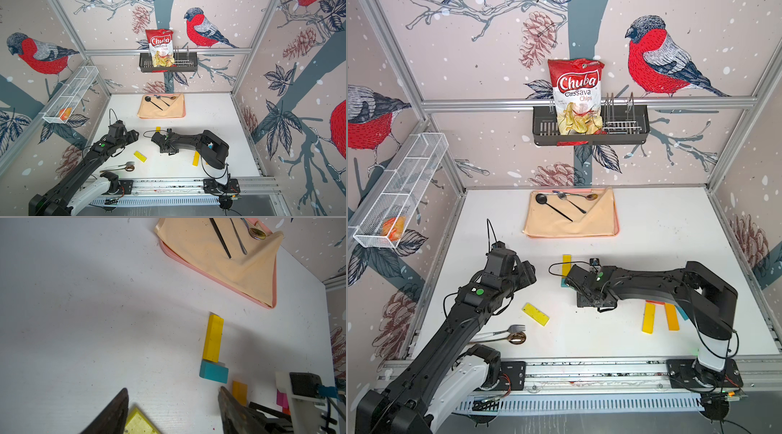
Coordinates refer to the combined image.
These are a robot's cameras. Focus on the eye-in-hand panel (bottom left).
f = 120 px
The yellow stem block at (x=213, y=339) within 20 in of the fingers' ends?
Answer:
Yes.
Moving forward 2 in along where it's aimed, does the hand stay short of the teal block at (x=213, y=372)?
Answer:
Yes.
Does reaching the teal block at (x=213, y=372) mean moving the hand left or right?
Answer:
Right.
